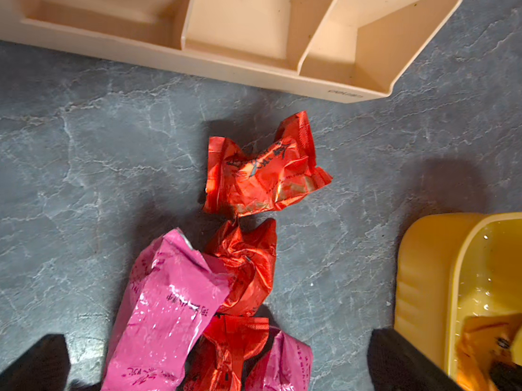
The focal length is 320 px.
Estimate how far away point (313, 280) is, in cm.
27.9
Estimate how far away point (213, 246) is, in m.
0.22
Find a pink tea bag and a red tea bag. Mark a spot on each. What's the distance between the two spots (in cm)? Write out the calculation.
Pink tea bag: pixel (173, 297), depth ≈ 18.3 cm
Red tea bag: pixel (265, 182), depth ≈ 21.9 cm
Gap in the image plane ≈ 8.4 cm
Depth gap = 21.9 - 18.3 = 3.6 cm
Distance = sqrt(gap in the image plane^2 + depth gap^2) = sqrt(8.4^2 + 3.6^2) = 9.1 cm
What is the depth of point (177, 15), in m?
0.19
